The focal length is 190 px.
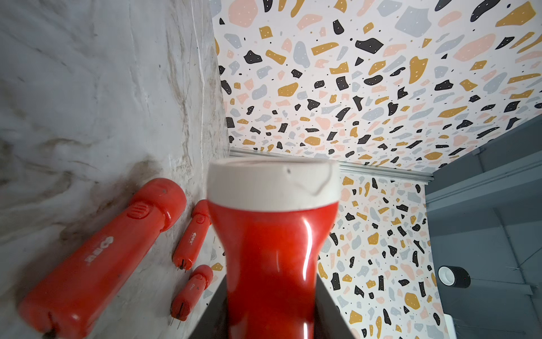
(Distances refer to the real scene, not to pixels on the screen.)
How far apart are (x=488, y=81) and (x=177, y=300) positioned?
0.84 metres

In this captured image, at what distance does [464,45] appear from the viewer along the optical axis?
16.18 inches

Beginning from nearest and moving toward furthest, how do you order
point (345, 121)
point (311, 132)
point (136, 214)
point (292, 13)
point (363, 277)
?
point (136, 214) < point (292, 13) < point (345, 121) < point (311, 132) < point (363, 277)

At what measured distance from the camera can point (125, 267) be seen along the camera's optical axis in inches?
5.06

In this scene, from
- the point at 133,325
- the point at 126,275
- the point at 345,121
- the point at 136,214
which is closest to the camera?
the point at 126,275

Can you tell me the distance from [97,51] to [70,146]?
64 mm

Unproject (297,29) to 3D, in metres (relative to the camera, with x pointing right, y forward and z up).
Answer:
(0.062, 0.405, 0.294)

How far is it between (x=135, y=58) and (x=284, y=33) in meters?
0.35

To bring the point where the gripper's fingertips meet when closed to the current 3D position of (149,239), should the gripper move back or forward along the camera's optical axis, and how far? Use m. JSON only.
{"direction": "forward", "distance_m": 0.060}

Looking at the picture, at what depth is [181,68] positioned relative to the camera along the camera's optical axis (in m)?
0.26

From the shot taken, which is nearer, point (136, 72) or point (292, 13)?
point (136, 72)

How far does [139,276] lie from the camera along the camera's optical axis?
21.2cm

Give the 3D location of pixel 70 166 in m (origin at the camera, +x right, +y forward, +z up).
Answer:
(-0.124, 0.119, 0.006)

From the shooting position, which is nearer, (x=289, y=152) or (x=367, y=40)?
(x=367, y=40)

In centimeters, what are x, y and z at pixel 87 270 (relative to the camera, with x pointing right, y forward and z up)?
(-10.6, 11.0, -5.1)

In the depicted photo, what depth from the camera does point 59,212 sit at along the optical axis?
0.12 meters

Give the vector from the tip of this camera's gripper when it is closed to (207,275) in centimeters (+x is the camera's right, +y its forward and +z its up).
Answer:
(-13.0, 31.6, -15.0)

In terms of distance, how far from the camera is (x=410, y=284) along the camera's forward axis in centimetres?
76.9

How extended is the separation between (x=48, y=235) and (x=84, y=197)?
28 millimetres

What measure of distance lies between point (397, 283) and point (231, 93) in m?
0.92

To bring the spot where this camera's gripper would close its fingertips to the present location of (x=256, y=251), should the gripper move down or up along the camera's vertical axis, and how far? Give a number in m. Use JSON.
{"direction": "up", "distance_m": 0.029}

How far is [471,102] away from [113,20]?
2.665 feet

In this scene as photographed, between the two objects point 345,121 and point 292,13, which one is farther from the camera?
point 345,121

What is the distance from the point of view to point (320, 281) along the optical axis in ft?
0.28

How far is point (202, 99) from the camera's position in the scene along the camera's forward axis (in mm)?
359

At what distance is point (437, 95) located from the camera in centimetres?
52.8

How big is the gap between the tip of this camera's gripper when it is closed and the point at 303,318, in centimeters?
3.2
